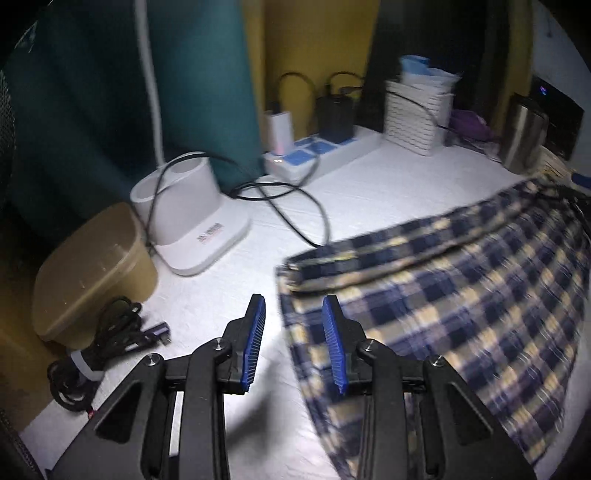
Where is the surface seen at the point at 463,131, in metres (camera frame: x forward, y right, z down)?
(0.342, 0.363, -0.240)

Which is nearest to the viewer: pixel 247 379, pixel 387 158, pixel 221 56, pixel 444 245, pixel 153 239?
pixel 247 379

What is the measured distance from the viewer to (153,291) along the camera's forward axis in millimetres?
184

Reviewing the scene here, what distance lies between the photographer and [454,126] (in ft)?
1.153

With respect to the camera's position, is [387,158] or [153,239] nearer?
[153,239]

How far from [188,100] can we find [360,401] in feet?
0.876

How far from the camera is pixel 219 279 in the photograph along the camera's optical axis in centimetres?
19.5

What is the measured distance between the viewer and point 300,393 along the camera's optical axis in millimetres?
130

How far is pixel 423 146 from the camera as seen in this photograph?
12.21 inches

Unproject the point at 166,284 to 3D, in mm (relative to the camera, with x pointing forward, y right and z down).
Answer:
(192, -122, 39)

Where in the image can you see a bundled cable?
(103, 351)

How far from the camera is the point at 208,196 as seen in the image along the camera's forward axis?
22.1 cm

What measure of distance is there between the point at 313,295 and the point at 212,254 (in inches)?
3.95

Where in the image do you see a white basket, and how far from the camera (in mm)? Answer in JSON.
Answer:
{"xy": [414, 118], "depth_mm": 289}

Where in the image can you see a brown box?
(92, 270)

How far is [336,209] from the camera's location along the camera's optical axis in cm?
24.7

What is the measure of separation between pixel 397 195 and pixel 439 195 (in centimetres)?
6.6

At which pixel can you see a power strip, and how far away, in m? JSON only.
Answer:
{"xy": [318, 155], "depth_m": 0.279}

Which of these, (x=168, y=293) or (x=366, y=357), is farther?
(x=168, y=293)

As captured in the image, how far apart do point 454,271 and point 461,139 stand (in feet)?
1.248

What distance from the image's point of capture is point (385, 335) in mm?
146
